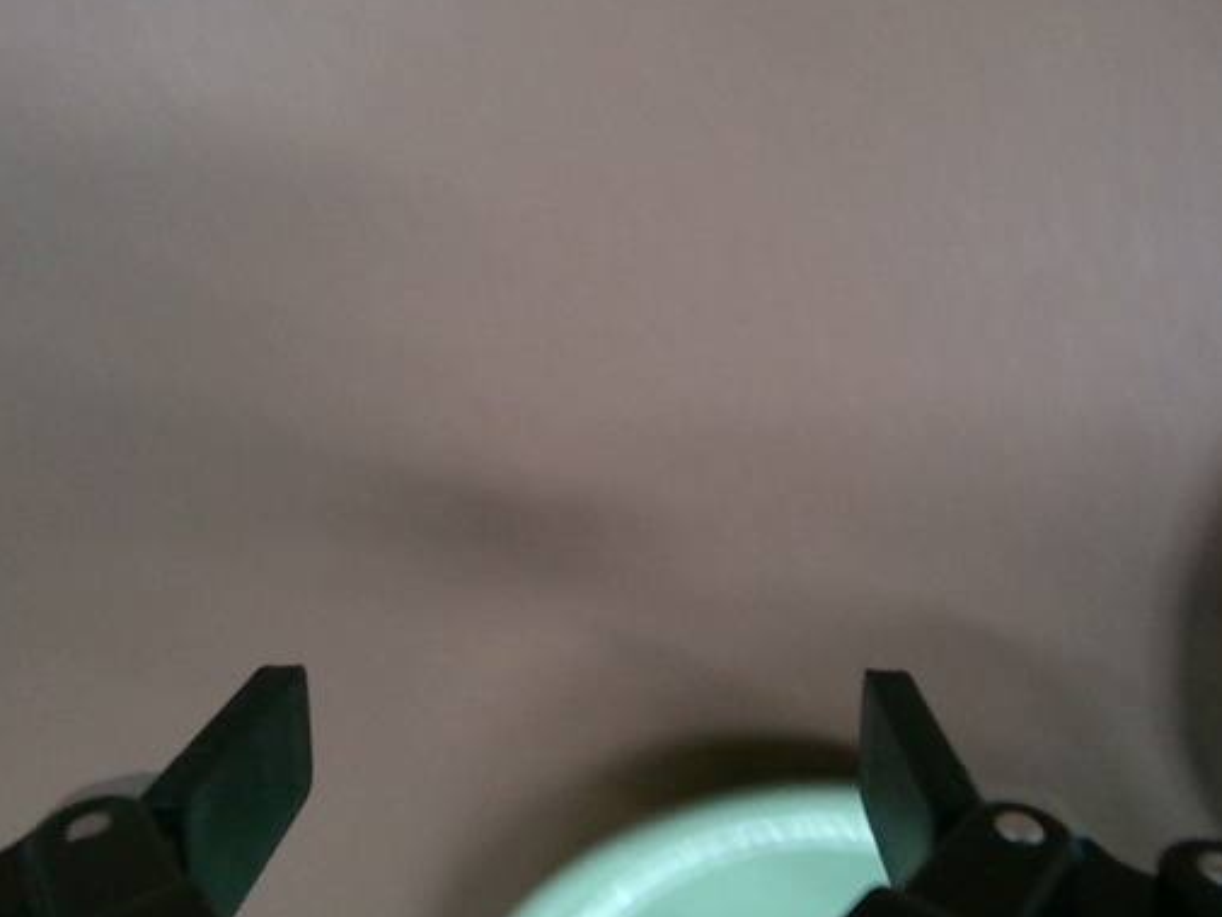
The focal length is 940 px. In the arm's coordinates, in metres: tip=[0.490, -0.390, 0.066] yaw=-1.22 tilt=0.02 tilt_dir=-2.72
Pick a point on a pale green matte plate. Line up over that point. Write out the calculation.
Pale green matte plate: pixel (773, 864)
Spot straight below the gripper: (603, 583)
Error right in the picture ≈ 0.044 m
Error up in the picture ≈ -0.076 m
Picture right, in the arm's axes = (cos(yaw), sin(yaw)) = (cos(-1.22), sin(-1.22)) = (0.344, -0.939)
Picture up, in the arm's axes = (-sin(yaw), cos(yaw)) = (0.939, 0.344)
Move = error right · picture right + error up · picture up = 0.044 · (0.344, -0.939) + (-0.076) · (0.939, 0.344) = (-0.056, -0.067) m
Goal = tip + move = (0.490, -0.390) + (-0.056, -0.067) = (0.434, -0.457) m
Distance to move = √((-0.056)² + (-0.067)²) = 0.087 m
Lined up already (within 0.02 m)? 0.087 ≥ 0.02, so no
